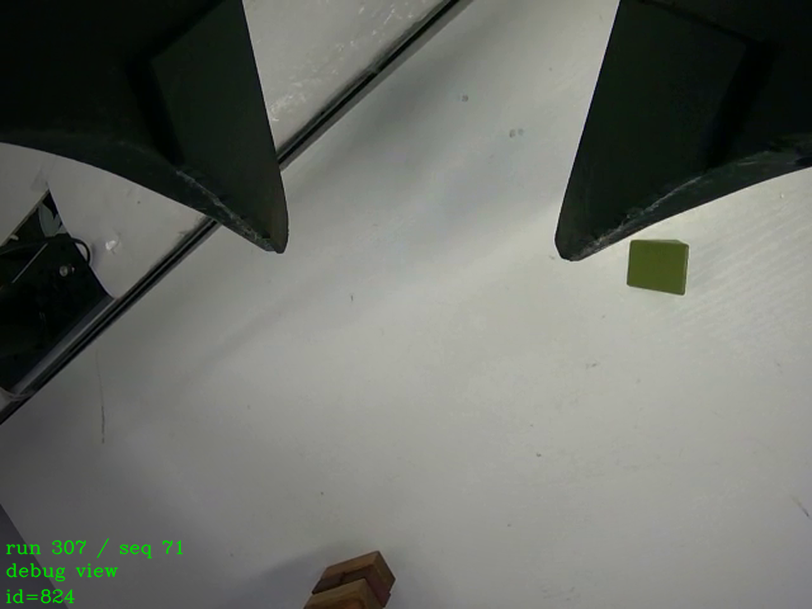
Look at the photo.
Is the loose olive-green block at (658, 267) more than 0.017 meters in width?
yes
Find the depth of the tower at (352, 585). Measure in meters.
0.394
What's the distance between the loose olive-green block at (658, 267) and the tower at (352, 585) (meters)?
0.329
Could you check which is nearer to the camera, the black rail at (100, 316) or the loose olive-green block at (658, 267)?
loose olive-green block
